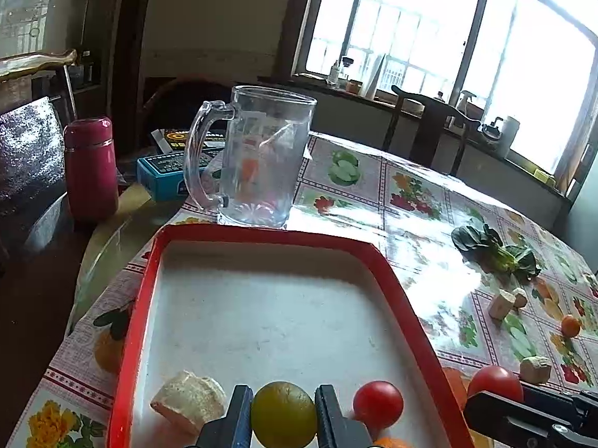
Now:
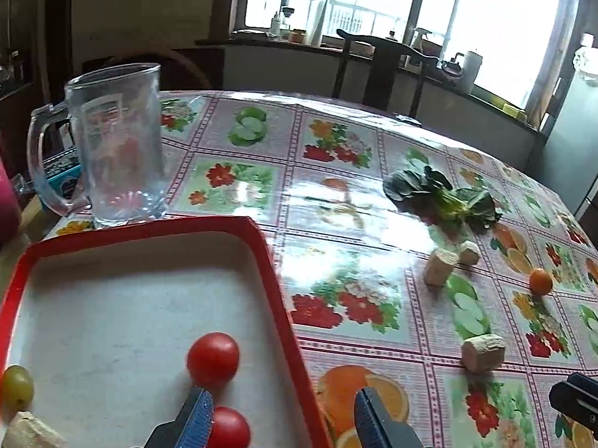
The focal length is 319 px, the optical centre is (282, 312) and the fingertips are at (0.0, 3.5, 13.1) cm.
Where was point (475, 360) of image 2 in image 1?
[532, 373]
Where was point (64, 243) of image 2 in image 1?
[199, 231]
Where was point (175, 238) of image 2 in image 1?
[306, 249]
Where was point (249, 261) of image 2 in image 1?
[370, 279]
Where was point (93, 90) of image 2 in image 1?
[247, 103]
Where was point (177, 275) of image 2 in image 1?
[308, 279]
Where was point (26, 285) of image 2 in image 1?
[160, 261]
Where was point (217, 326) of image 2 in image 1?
[352, 325]
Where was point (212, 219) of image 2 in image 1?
[340, 240]
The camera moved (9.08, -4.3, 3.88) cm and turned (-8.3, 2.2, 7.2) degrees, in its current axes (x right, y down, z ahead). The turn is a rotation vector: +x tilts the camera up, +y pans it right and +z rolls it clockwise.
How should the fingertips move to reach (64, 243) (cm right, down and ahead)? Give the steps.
Same point in image 1: (199, 231)
Lens distortion: too large to triangulate
Estimated depth ≈ 21.7 cm
Right of the camera ≈ -18.2 cm
Down from the camera ≈ -5.8 cm
From the fingertips = (right, down, depth) - fingertips = (-18.2, -5.8, 21.7) - (0.0, 3.5, 13.1) = (-18.2, -9.3, 8.6) cm
Would the fingertips close on that exact spot? no
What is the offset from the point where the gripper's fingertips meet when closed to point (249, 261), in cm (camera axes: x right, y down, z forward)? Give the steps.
Same point in image 1: (370, 279)
Lens distortion: small
With the camera's turn undone = (370, 279) rotated by (8.3, -2.2, -7.2) degrees = (351, 222)
Disparity in x = 351 - 249 = 102 px
Pixels from centre = 351 - 282 = 69 px
Depth = (focal length · move right - pixels from centre · move ahead) / disparity = (319 · 9.08 - 69 · 3.88) / 102 = (2896.52 - 267.72) / 102 = 2628.8 / 102 = 25.8 cm
Right of the camera = (x - centre x) · depth / focal length = (249 - 282) · 25.8 / 319 = -2.7 cm
Down from the camera = (y - centre y) · depth / focal length = (261 - 312) · 25.8 / 319 = -4.1 cm
From the fingertips = (right, down, depth) - fingertips = (-2.7, -4.1, 25.8) - (0.0, 3.5, 13.1) = (-2.7, -7.6, 12.7) cm
Would the fingertips close on that exact spot? no
